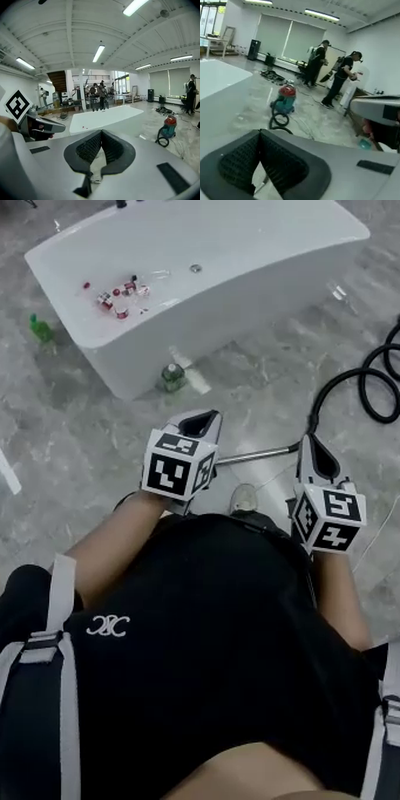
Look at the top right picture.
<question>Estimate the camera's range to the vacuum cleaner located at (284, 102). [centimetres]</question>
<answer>190.5 centimetres</answer>
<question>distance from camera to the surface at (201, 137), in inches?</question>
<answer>27.8 inches</answer>
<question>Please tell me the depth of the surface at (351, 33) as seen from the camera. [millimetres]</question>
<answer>4567 millimetres</answer>
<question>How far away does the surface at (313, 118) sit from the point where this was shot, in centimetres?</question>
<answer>228.0 centimetres</answer>
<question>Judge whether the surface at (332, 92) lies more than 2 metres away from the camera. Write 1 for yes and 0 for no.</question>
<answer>1</answer>
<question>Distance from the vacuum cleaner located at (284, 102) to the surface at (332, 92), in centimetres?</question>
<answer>163.3 centimetres</answer>
